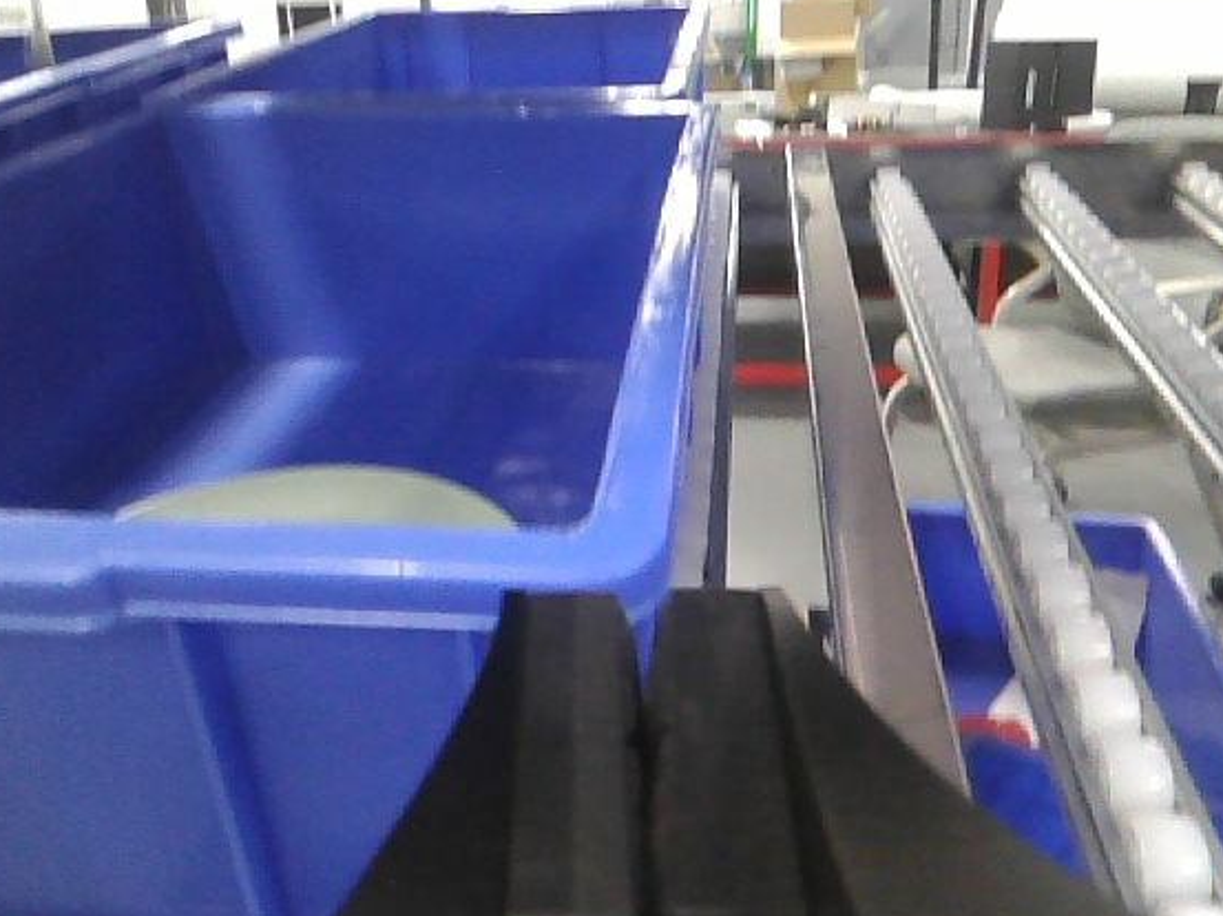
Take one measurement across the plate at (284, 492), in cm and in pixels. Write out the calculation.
True span: about 14.5 cm
Edge pixels: (174, 490), (488, 498)
Apparent span = sqrt((488 - 174)^2 + (498 - 490)^2) = 314 px
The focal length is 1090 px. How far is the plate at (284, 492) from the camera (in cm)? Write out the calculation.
Distance from the camera = focal length * true span / apparent span = 1090 * 14.5 / 314 = 50.3 cm
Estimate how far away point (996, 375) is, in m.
0.706
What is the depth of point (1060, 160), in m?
1.129
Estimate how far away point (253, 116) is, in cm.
66.2
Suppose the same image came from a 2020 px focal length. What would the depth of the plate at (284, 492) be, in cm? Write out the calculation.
Distance from the camera = focal length * true span / apparent span = 2020 * 14.5 / 314 = 93.3 cm
